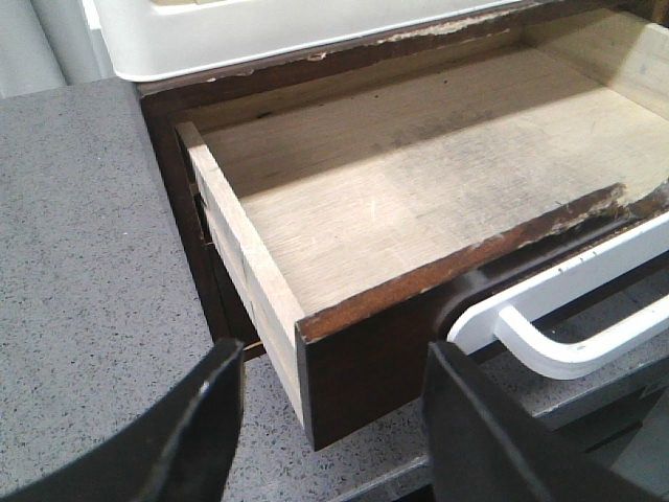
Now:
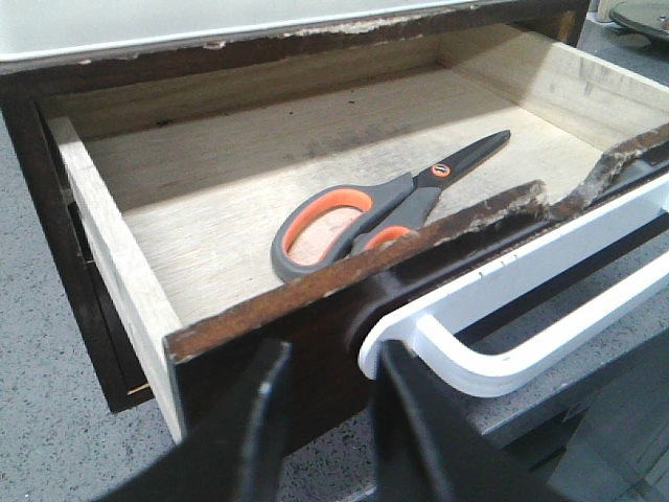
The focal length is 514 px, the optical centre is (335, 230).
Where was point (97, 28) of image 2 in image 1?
[221, 49]
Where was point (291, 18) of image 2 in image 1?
[384, 24]
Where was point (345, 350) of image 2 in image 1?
[435, 334]
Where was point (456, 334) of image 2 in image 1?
[533, 321]
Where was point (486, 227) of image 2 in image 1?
[567, 230]
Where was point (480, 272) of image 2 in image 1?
[559, 268]
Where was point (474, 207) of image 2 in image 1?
[556, 210]
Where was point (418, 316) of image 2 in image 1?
[501, 307]
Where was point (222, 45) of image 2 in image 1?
[323, 56]
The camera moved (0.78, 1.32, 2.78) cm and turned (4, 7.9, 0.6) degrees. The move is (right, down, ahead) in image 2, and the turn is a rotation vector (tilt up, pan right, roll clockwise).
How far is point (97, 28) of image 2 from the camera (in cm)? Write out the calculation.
Match in image 1: (221, 49)
Lens distortion: small
Without the rotation = (221, 49) rotated by (-4, -7.9, -0.6) degrees = (145, 84)
Disparity in y = 84 - 28 = 56 px
Pixels from centre = 84 - 230 = -146 px
Depth = (focal length * move down - pixels from centre * move ahead) / disparity = (514 * 1.32 - (-146) * 2.78) / 56 = (678.48 - (-405.88)) / 56 = 1084.36 / 56 = 19.4 cm
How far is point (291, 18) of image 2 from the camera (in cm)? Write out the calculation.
Match in image 1: (384, 24)
Lens distortion: small
Without the rotation = (384, 24) rotated by (-4, -7.9, -0.6) degrees = (311, 65)
Disparity in y = 65 - 18 = 47 px
Pixels from centre = 65 - 230 = -165 px
Depth = (focal length * move down - pixels from centre * move ahead) / disparity = (514 * 1.32 - (-165) * 2.78) / 47 = (678.48 - (-458.7)) / 47 = 1137.18 / 47 = 24.2 cm
